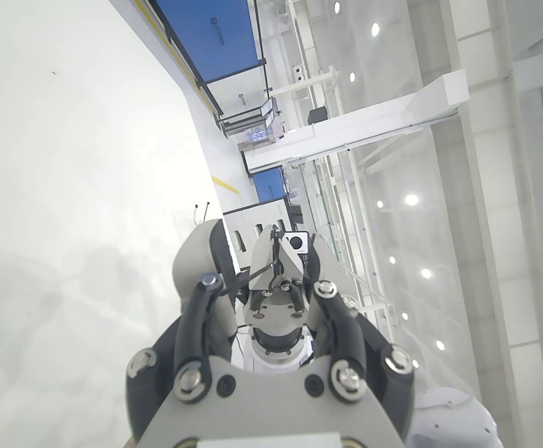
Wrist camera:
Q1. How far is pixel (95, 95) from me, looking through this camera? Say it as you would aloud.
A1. Eleven inches.

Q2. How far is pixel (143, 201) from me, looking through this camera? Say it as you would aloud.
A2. Twelve inches.

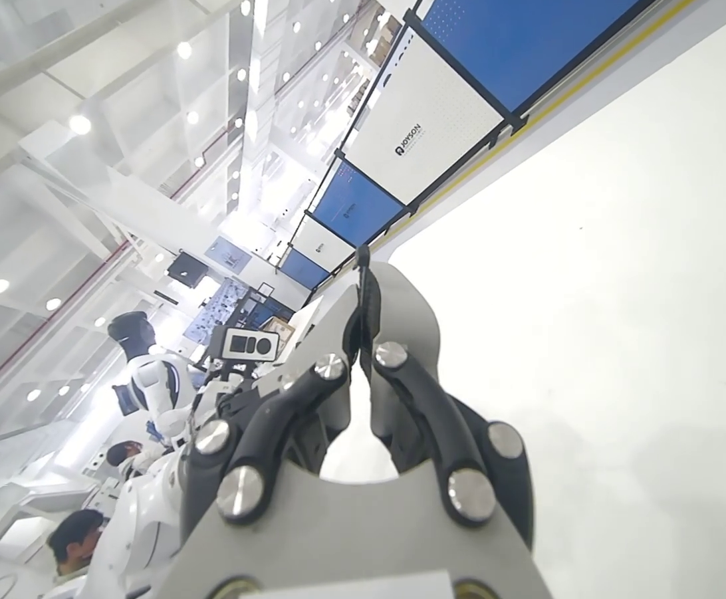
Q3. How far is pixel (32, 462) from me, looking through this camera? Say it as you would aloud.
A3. Two hundred fifty-four inches.

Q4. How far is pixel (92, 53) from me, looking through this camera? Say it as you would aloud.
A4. One hundred eighty-one inches.

